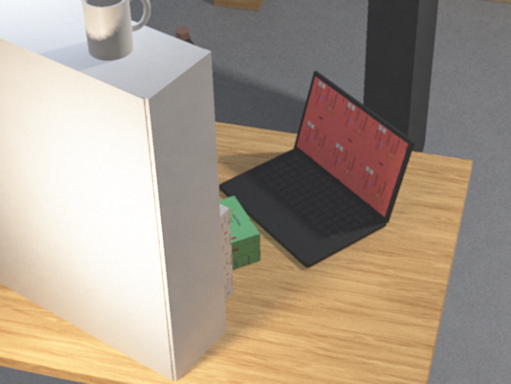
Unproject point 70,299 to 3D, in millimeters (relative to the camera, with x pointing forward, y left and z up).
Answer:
(2152, 346, -201)

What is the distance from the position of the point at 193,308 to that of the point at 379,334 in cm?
37.2

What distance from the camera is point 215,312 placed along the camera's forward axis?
6.935ft

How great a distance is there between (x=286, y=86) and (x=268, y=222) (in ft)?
5.78

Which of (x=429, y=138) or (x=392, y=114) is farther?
(x=429, y=138)

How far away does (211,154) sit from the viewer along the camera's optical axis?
188.8 centimetres

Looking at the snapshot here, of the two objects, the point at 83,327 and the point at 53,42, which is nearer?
the point at 53,42

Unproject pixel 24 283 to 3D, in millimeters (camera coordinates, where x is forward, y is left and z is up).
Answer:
(2229, 448, -177)

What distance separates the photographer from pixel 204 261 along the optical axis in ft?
6.58

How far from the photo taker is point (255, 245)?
2288 millimetres

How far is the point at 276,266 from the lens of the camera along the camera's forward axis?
7.576ft

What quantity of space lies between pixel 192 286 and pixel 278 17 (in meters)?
2.59

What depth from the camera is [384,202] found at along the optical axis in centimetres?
237.8

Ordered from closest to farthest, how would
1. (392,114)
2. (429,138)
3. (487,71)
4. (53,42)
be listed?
(53,42) < (392,114) < (429,138) < (487,71)

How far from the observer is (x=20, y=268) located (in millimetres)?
2204

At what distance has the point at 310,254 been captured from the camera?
231.6 centimetres

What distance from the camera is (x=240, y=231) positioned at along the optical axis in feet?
7.48

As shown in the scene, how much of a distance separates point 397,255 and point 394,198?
0.12 m

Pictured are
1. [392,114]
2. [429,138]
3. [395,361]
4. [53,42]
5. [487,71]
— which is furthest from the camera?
[487,71]

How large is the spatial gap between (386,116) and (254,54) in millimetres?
1179

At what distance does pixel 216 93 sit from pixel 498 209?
1.10 metres

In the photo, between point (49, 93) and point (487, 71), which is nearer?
point (49, 93)

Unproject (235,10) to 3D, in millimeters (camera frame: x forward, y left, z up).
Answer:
(4491, 79, 706)
